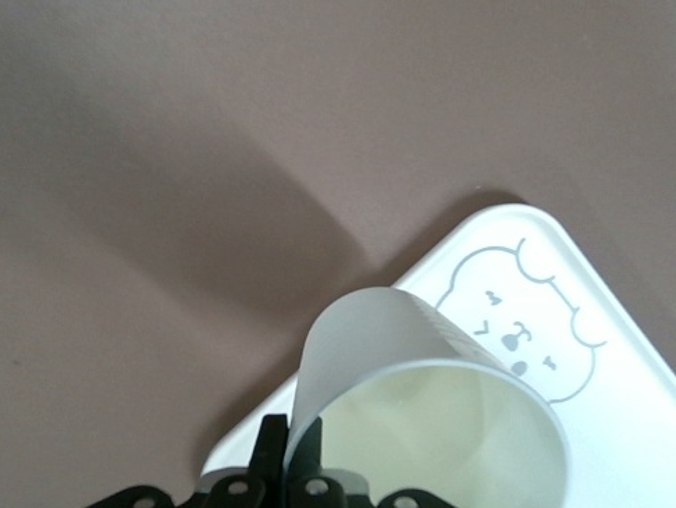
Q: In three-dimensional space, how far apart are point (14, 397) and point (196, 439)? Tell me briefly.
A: The estimated distance from point (196, 439) to point (14, 397) is 3.4 in.
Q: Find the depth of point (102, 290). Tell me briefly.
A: From the viewpoint of this photo, point (102, 290) is 9.5 in away.
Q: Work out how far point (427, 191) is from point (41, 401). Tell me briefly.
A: Measured point to point, point (427, 191) and point (41, 401) are 8.2 in apart.
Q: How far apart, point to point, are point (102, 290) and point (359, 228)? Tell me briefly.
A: Taking depth into account, point (102, 290) and point (359, 228) are 4.8 in apart.
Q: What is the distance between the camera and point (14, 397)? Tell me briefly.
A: From where the picture was taken, point (14, 397) is about 9.7 in away.
